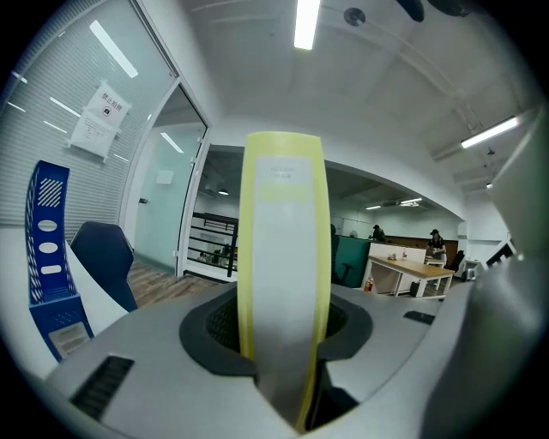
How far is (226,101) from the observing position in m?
1.769

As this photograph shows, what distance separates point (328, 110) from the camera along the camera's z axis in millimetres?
1856

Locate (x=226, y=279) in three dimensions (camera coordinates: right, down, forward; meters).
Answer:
(-0.682, 0.918, 1.722)

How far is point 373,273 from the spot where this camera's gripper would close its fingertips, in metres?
2.335

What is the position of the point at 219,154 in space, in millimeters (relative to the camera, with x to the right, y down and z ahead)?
(-1831, -2136, 3996)

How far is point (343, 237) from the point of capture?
5.613 ft

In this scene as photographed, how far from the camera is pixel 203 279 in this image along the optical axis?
1.685 m

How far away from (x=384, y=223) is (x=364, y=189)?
91.84 inches

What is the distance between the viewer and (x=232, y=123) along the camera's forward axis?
190.4 centimetres

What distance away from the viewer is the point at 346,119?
184.8 centimetres

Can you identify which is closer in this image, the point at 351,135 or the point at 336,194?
the point at 351,135

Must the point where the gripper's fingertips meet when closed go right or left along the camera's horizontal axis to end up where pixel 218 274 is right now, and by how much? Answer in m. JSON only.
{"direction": "left", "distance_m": 0.841}

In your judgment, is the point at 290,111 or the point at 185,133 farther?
the point at 290,111

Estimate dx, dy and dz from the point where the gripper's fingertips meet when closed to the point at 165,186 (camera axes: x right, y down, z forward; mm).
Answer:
(-1559, -500, 1435)

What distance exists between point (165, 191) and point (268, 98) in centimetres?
237.4

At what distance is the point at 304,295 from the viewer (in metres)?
0.061

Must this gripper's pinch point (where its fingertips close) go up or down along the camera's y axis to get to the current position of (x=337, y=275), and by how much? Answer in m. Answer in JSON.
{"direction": "down", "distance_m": 0.693}

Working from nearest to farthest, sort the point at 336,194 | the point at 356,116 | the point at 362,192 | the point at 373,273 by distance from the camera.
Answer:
the point at 373,273 → the point at 356,116 → the point at 362,192 → the point at 336,194

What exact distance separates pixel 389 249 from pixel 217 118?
3.514 meters

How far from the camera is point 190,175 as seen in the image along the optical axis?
1.601m

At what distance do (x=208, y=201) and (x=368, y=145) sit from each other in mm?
5910

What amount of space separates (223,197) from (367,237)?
24.353ft

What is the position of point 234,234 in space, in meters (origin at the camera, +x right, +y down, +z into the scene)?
(-0.562, 0.256, 1.852)

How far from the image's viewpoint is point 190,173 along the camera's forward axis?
1601 millimetres

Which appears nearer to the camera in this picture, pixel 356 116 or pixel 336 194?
pixel 356 116

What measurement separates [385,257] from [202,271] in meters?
2.849

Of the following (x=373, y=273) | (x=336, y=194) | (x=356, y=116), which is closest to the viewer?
(x=373, y=273)
